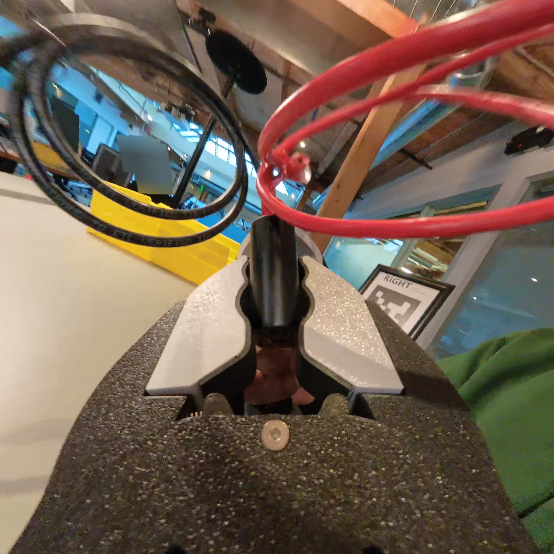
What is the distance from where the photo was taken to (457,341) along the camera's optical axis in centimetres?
186.6

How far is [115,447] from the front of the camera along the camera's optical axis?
0.051 m

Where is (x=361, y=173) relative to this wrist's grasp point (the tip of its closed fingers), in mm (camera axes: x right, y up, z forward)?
(647, 779, 1624)

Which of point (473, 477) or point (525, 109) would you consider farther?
point (525, 109)

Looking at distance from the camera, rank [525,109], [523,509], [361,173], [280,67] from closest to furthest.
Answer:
[525,109]
[523,509]
[361,173]
[280,67]

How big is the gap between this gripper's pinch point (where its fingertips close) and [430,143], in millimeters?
4407

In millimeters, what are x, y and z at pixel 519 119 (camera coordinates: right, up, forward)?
(2305, 1498, 2212)

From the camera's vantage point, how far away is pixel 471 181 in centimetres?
239.8

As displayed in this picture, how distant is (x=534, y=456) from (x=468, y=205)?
12.181 feet

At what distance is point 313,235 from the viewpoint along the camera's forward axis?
1.825 meters

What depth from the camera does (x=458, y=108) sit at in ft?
8.840

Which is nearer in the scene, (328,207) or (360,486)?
(360,486)

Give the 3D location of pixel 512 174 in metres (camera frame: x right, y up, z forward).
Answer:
(1.998, 0.870, 1.976)

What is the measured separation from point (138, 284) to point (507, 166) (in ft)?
9.828

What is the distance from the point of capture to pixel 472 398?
1.047 feet

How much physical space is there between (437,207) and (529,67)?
1372 mm

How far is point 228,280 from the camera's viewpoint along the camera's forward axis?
0.104 meters

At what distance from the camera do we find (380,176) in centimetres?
495.3

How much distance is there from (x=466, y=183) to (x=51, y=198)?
3.293m

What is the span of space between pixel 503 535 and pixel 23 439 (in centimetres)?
19.0

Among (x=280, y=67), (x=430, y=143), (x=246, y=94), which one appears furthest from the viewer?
(x=246, y=94)

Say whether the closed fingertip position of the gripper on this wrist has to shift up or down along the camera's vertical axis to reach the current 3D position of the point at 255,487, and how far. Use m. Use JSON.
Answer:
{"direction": "down", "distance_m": 0.048}

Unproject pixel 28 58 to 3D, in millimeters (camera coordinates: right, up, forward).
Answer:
(-83, 73, 78)

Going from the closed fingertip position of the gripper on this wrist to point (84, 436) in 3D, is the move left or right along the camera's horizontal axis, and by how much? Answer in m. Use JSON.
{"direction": "left", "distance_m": 0.043}

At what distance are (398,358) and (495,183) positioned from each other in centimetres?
293.3

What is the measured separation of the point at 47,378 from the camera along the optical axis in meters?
0.153

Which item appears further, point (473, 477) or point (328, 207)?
point (328, 207)
